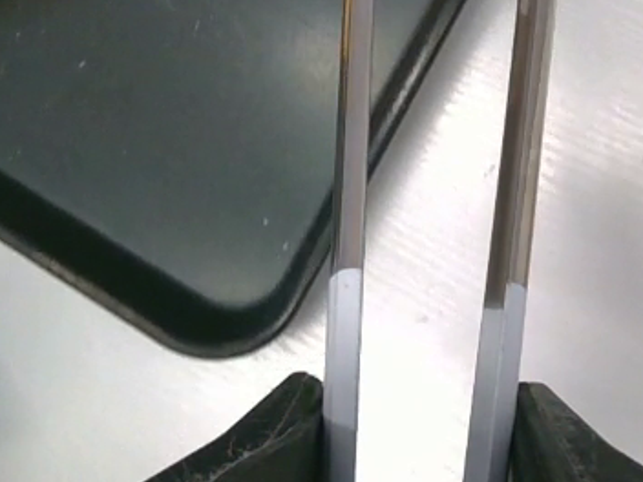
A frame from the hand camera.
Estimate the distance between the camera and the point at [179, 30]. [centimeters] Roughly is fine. 30 cm.
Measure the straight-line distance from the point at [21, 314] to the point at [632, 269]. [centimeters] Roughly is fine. Best guess: 24 cm.
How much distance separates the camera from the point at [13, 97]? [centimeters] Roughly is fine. The depth is 33 cm.
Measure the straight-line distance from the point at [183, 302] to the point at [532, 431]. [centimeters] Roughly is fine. roughly 21 cm
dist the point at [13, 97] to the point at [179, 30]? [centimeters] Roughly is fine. 8 cm or so.
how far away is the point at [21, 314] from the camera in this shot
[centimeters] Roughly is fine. Estimated at 33 cm.
